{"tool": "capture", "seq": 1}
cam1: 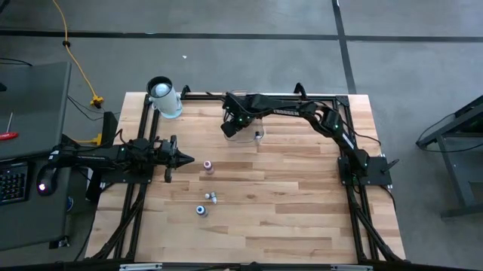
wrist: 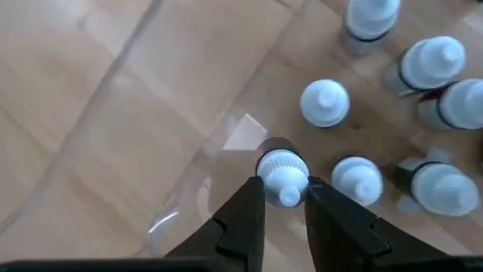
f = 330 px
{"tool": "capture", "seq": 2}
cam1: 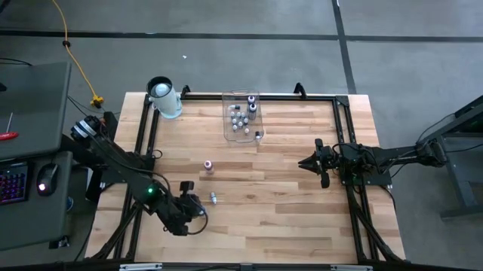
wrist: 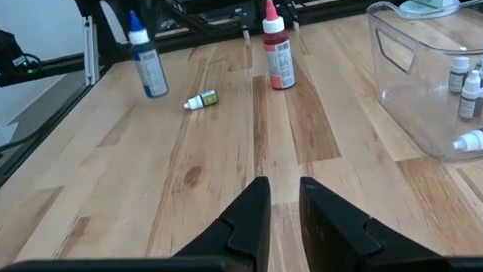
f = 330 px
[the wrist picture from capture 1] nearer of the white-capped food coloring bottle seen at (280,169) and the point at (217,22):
the white-capped food coloring bottle seen at (280,169)
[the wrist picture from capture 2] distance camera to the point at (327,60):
515 millimeters
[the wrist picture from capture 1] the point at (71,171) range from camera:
184 millimeters
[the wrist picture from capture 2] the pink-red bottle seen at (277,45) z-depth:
430 millimeters
